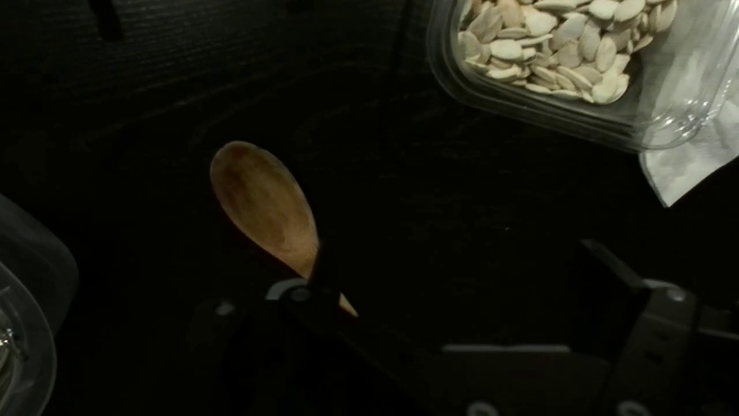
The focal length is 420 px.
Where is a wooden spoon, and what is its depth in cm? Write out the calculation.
Location: (257, 189)
Endpoints: (243, 232), (297, 183)
Size in the image = sqrt((297 - 243)^2 + (232 - 183)^2) = 73 px
Real size ≈ 4.8 cm
Depth = focal length * real size / size in the image = 420 * 4.8 / 73 = 27.6 cm
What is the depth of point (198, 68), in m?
0.25
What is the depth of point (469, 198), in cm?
27.4
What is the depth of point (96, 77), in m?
0.25
